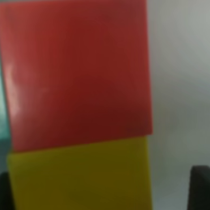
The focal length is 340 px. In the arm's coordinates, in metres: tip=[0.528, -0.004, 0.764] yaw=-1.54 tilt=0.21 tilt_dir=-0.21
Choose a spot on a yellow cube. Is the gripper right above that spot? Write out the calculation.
Yellow cube: pixel (81, 186)
Going straight down, the gripper lands at: (101, 188)
Gap right in the picture ≈ -0.008 m
Gap up in the picture ≈ 0.009 m
Picture right, in the arm's axes = (cos(yaw), sin(yaw)) = (cos(-1.54), sin(-1.54)) = (0.031, -1.000)
Picture up, in the arm's axes = (-sin(yaw), cos(yaw)) = (1.000, 0.031)
Move = gap right × picture right + gap up × picture up = -0.008 × (0.031, -1.000) + 0.009 × (1.000, 0.031) = (0.009, 0.008) m
New position = tip + move = (0.528, -0.004) + (0.009, 0.008) = (0.537, 0.004) m
Distance to move = √(0.009² + 0.008²) = 0.012 m
Lined up (within 0.02 m)? 0.012 < 0.02, so yes
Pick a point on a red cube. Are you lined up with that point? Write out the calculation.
Red cube: pixel (75, 66)
Going straight down, the gripper lands at: (101, 188)
Gap right in the picture ≈ -0.009 m
Gap up in the picture ≈ 0.043 m
Picture right, in the arm's axes = (cos(yaw), sin(yaw)) = (cos(-1.54), sin(-1.54)) = (0.031, -1.000)
Picture up, in the arm's axes = (-sin(yaw), cos(yaw)) = (1.000, 0.031)
Move = gap right × picture right + gap up × picture up = -0.009 × (0.031, -1.000) + 0.043 × (1.000, 0.031) = (0.043, 0.010) m
New position = tip + move = (0.528, -0.004) + (0.043, 0.010) = (0.571, 0.006) m
Distance to move = √(0.043² + 0.010²) = 0.044 m
Lined up (within 0.02 m)? 0.044 ≥ 0.02, so no
